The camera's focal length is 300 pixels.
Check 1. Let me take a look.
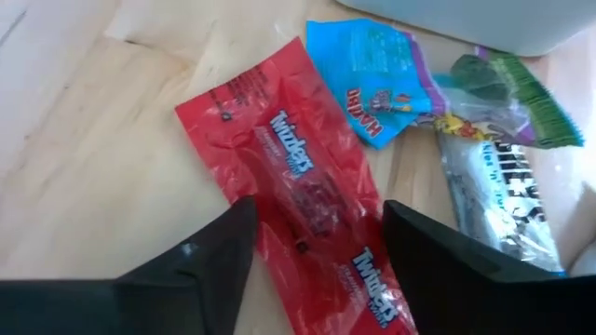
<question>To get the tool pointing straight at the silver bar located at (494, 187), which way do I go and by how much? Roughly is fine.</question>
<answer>right by 6 centimeters, then up by 1 centimeter</answer>
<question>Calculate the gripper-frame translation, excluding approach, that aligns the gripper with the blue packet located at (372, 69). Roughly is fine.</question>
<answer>right by 2 centimeters, then up by 5 centimeters</answer>
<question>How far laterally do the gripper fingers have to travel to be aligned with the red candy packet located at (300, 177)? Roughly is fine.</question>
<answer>left by 1 centimeter</answer>
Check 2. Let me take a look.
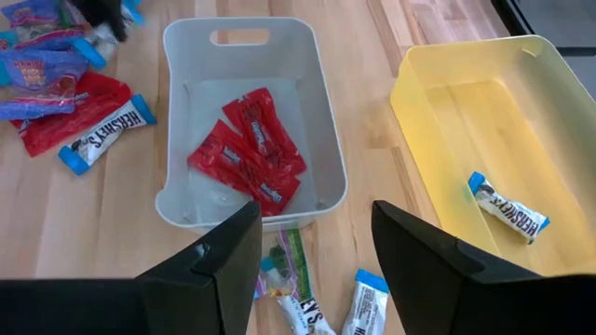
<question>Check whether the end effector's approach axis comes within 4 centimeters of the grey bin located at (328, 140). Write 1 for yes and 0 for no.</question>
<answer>1</answer>
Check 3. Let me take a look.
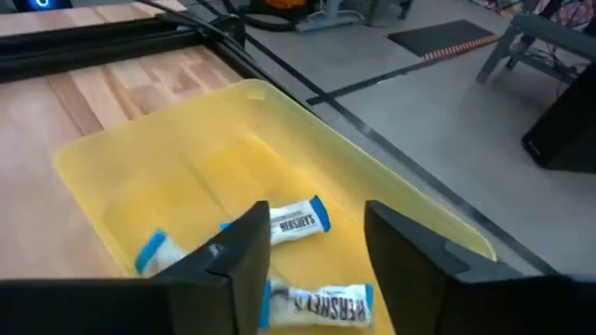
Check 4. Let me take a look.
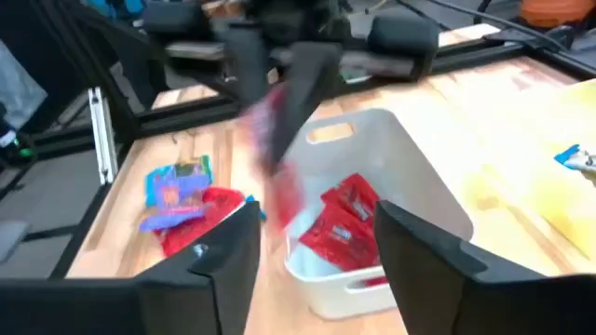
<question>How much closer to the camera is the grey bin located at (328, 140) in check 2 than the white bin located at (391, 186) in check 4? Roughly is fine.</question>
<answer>9 centimeters</answer>
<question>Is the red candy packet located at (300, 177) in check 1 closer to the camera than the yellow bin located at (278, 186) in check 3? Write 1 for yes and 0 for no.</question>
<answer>1</answer>
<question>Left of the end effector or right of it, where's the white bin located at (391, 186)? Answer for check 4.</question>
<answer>right</answer>
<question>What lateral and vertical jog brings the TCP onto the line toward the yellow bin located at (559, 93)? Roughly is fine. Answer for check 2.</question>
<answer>right by 29 centimeters, then up by 1 centimeter</answer>
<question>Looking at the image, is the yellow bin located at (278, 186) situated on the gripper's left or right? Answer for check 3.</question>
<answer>left</answer>
